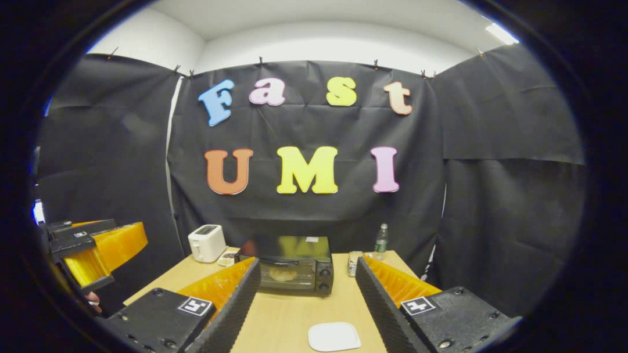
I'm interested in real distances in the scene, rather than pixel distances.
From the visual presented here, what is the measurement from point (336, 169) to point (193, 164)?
0.862 m

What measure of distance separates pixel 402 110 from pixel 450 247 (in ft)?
3.635

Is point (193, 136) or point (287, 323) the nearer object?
point (287, 323)

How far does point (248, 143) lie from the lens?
106.3 centimetres

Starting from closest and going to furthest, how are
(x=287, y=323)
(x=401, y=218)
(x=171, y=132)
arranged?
1. (x=287, y=323)
2. (x=171, y=132)
3. (x=401, y=218)

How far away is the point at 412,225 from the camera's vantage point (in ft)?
3.551

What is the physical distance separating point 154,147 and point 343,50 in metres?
1.552

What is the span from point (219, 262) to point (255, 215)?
407 mm

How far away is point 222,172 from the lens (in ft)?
3.323

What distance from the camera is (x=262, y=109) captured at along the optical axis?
1.077 m

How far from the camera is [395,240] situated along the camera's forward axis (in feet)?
3.541

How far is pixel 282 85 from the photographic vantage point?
108.5 centimetres

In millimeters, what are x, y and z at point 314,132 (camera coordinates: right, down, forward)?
(5, -303, 1105)

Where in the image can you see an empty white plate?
(334, 336)

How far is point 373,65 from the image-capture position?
1153mm

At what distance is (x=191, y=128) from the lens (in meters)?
0.930

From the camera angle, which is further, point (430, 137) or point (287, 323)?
point (430, 137)

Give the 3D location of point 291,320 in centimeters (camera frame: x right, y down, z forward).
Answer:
(-6.3, 50.7, 40.9)
